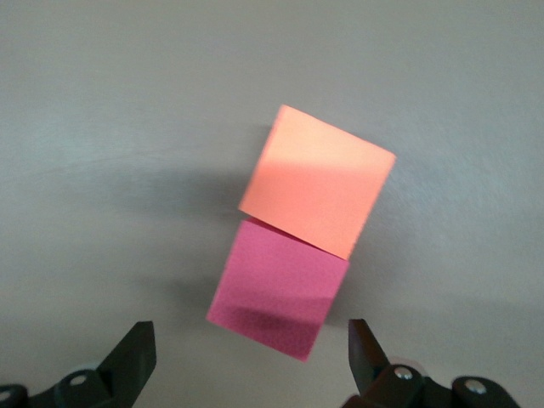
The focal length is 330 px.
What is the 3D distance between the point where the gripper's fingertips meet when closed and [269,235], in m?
0.046

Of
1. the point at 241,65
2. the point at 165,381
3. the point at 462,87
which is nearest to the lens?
the point at 462,87

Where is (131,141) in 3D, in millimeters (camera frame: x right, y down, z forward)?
(-108, -48, 247)

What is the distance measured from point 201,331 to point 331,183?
0.155 m

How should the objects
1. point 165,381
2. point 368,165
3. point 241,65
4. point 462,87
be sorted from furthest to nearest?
point 165,381, point 241,65, point 462,87, point 368,165

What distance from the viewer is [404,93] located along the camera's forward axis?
8.33 inches

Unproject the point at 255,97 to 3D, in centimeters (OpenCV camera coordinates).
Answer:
(-1.3, -7.5, 22.9)

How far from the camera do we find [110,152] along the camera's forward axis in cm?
25.0

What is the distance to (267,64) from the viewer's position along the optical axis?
0.226 metres

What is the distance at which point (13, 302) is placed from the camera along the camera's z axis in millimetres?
271

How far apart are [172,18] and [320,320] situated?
22.9 cm

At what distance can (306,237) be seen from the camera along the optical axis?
16.8 cm

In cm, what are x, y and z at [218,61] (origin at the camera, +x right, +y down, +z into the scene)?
(-3.9, -10.2, 23.2)

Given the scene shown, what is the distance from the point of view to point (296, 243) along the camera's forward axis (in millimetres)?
170

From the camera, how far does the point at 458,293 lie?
0.212 meters

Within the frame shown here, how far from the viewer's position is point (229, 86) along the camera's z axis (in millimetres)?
232

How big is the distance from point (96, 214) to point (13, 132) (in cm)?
9.9

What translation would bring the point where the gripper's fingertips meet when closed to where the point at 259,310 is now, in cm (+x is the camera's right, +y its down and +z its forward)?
(0.3, -0.3, 1.2)

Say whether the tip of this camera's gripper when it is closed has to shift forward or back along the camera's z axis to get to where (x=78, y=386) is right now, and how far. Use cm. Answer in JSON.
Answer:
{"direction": "back", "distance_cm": 6.5}

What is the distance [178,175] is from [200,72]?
76mm

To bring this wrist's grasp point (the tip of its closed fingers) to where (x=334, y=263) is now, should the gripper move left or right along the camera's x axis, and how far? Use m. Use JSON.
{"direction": "right", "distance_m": 0.042}

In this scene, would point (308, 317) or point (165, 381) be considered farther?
point (165, 381)

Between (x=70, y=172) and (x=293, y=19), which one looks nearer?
(x=293, y=19)

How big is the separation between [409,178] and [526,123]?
0.076 metres

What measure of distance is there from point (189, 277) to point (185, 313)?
0.090 ft

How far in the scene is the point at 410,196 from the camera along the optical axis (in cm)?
21.4

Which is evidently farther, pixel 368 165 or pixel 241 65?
pixel 241 65
